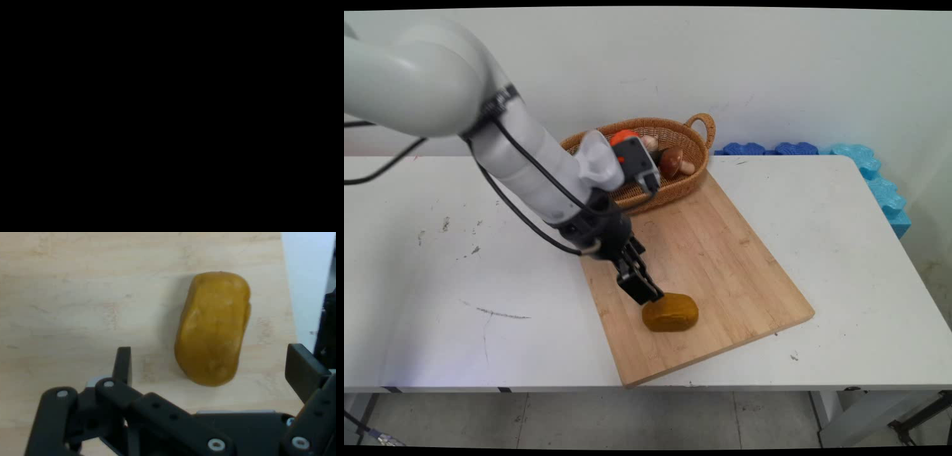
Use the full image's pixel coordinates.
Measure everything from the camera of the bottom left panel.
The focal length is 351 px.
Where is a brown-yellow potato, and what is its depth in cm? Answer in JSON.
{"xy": [214, 328], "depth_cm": 24.5}
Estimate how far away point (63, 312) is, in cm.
28.0
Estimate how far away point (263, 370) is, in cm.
27.8
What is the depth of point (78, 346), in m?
0.275
